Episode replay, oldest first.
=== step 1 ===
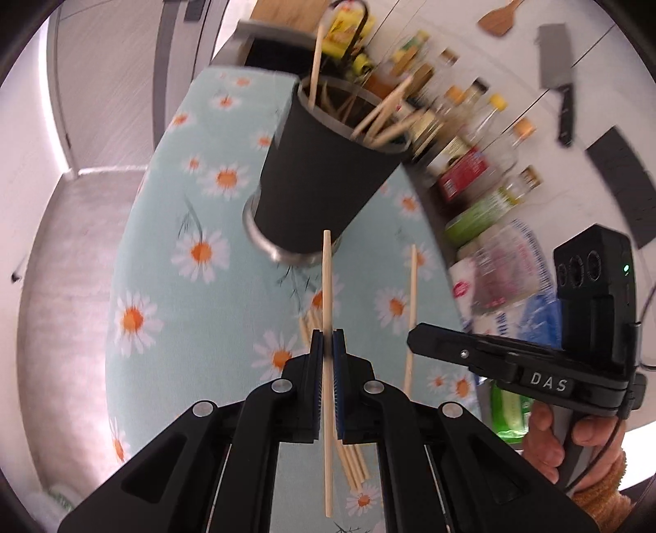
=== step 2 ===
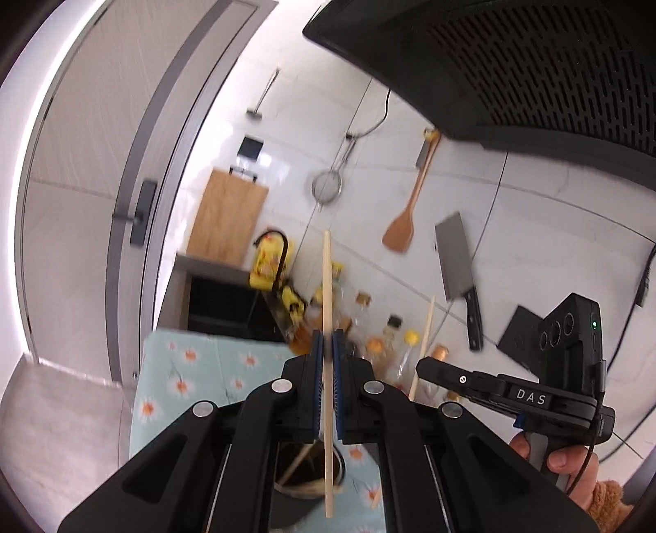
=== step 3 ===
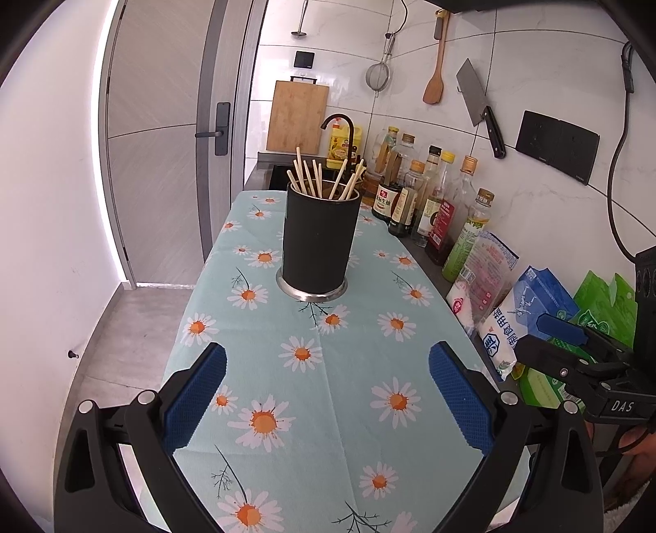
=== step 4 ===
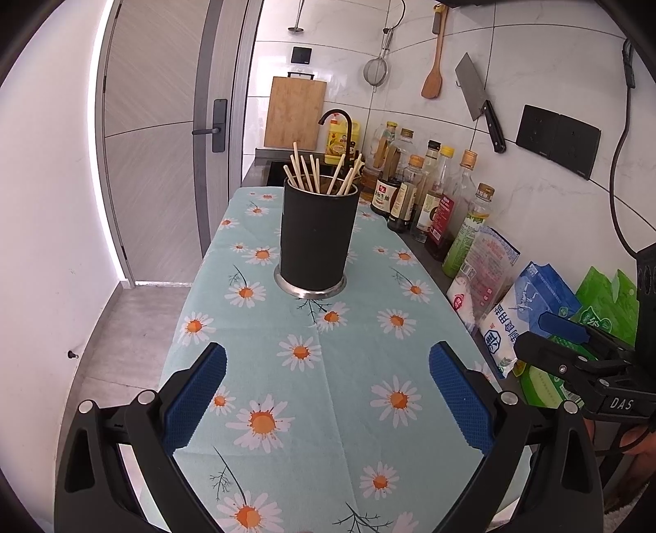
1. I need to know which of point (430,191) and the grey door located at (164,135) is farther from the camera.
grey door located at (164,135)
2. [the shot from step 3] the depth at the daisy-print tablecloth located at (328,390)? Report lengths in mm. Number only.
271
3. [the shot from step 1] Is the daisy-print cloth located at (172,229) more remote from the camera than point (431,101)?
no
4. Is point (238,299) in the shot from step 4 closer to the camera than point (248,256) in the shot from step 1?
no
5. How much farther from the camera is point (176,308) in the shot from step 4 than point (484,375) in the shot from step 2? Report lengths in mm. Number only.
1235
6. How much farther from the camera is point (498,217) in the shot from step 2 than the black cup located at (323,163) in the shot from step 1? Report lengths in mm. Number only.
245
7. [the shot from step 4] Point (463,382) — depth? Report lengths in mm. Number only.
73
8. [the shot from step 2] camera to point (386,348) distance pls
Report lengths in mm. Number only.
528
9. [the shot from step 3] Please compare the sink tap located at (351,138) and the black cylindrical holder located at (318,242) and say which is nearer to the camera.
black cylindrical holder
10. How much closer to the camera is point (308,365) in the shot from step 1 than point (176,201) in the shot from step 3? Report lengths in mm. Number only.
1094
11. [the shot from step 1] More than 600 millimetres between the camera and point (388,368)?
no
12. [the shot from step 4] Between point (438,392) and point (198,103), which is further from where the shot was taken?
point (198,103)
